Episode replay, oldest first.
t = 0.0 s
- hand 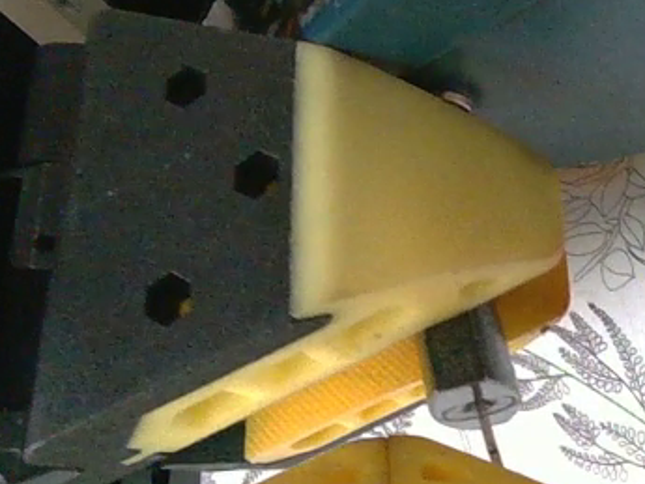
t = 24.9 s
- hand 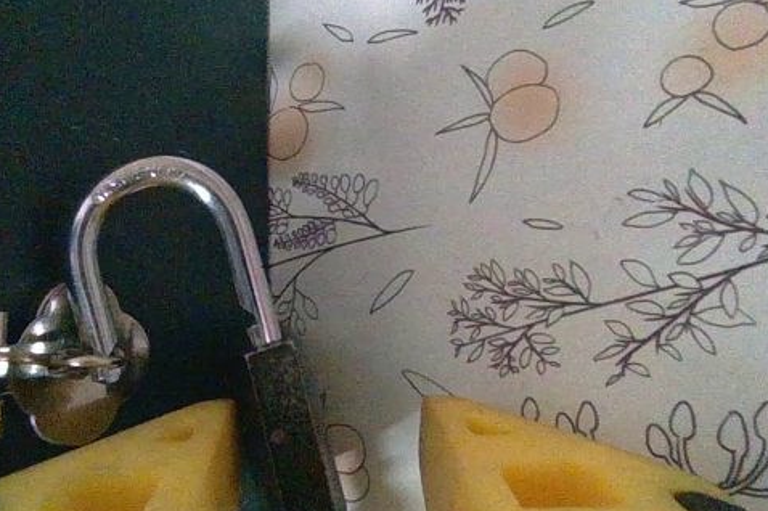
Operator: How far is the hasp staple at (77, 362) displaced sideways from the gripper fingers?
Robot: 31mm left.
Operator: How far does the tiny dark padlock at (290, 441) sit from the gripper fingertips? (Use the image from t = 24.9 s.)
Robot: 7mm.
